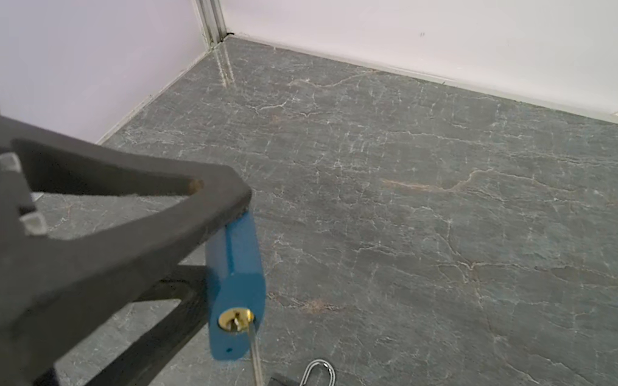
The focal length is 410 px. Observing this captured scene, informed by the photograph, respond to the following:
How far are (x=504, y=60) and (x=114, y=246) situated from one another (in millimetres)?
595

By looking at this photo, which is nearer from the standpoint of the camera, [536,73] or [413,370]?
[413,370]

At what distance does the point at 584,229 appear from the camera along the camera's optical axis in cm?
42.5

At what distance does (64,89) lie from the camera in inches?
22.88

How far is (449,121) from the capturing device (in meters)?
0.546

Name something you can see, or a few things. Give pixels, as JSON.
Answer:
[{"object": "key", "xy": [258, 364]}]

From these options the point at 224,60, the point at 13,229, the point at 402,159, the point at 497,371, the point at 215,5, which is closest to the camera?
the point at 13,229

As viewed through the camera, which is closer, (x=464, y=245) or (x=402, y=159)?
(x=464, y=245)

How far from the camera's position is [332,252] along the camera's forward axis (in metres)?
0.435

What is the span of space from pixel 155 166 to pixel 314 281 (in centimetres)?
31.5

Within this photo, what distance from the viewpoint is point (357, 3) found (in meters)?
0.628

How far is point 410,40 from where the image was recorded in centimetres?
62.0

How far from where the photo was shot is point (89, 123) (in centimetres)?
62.2

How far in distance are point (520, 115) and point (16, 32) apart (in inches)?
25.72

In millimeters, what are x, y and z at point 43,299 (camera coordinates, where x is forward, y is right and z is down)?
(63, -44, 17)

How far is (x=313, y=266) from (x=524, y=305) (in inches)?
7.51

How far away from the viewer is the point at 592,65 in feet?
1.716

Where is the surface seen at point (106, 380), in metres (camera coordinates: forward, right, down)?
(0.107, -0.057, 0.049)
